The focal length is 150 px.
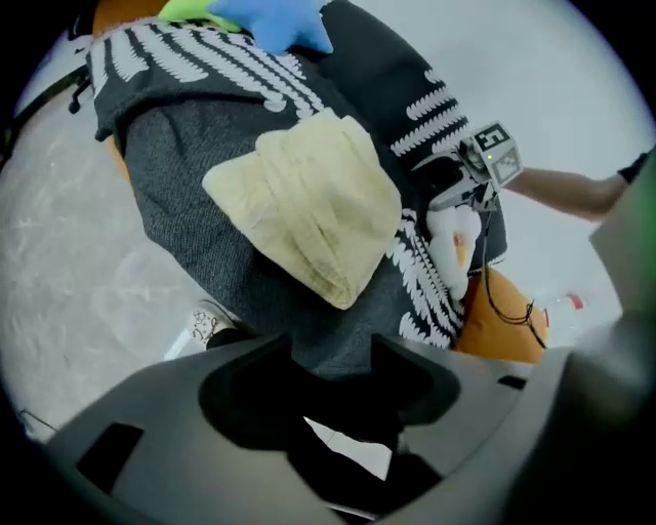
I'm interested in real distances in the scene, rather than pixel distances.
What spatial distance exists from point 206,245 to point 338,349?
18.2cm

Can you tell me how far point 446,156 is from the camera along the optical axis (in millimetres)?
213

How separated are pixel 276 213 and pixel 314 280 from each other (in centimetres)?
7.3

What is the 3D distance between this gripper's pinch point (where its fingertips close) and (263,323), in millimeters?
81

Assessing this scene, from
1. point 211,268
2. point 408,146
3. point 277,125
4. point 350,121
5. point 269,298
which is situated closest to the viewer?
point 211,268

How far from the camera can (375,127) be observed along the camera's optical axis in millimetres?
385

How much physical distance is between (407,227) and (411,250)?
0.045 meters

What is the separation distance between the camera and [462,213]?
1.359 ft

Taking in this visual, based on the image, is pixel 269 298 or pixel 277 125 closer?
pixel 269 298

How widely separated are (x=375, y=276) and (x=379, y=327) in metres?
0.076

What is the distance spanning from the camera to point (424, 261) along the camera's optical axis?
0.352 m

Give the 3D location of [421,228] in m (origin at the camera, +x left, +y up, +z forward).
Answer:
(-0.260, 0.094, 0.402)

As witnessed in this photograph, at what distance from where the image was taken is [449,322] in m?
0.379

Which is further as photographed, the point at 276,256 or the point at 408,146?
the point at 408,146

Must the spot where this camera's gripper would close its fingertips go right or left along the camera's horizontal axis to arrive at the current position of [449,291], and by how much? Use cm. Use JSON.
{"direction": "right", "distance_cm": 35.2}

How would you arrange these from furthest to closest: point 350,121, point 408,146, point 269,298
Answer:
point 408,146, point 350,121, point 269,298

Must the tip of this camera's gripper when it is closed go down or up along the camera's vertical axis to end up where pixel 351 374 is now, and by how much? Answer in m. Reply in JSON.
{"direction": "down", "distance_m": 0.102}

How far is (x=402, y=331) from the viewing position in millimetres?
245

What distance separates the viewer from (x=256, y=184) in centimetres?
12.6

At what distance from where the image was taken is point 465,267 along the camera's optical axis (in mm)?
431

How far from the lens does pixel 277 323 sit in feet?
0.485

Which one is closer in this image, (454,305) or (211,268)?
(211,268)

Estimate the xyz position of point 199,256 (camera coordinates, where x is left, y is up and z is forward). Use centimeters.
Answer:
(11.6, 0.4, 11.3)

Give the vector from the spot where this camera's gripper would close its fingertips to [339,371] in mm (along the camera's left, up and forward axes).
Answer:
(-4, -92, 68)

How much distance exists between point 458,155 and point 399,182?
0.600 ft

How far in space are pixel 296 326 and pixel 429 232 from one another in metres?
0.444

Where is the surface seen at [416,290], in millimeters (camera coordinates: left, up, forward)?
(-174, -60, 288)
